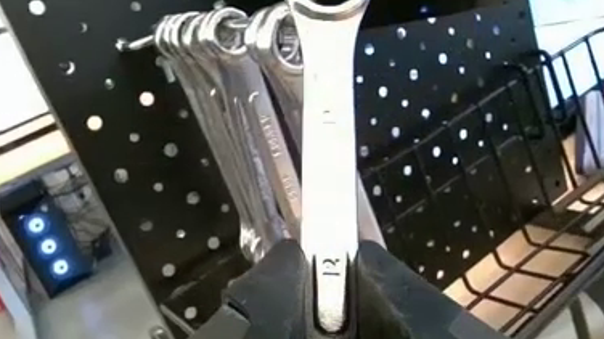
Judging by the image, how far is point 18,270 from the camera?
2.416 metres

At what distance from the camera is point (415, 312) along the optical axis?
0.073m

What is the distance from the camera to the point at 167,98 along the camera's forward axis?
0.239 meters

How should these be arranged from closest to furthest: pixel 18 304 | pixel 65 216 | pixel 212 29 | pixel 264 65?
pixel 264 65, pixel 212 29, pixel 18 304, pixel 65 216

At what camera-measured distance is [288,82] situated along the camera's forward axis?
0.480ft

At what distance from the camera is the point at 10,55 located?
2.482 m

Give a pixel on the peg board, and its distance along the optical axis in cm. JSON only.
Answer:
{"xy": [468, 76], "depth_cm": 34.9}

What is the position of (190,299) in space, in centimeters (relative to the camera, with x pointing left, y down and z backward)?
(5.6, 6.5, -25.5)

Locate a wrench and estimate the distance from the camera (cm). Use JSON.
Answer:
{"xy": [325, 124], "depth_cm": 10.4}

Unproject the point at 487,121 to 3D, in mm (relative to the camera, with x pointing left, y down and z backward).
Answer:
(-124, -33, -362)

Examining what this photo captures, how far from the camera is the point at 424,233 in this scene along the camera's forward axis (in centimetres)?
34.0

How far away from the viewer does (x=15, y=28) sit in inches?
7.88

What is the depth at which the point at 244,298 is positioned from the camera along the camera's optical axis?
0.077 metres

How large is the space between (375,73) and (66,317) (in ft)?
7.705

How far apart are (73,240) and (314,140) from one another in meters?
2.667

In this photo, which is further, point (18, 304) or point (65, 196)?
point (65, 196)

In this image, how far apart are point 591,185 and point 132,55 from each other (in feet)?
1.117

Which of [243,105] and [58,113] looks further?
[58,113]

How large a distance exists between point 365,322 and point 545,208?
360 mm
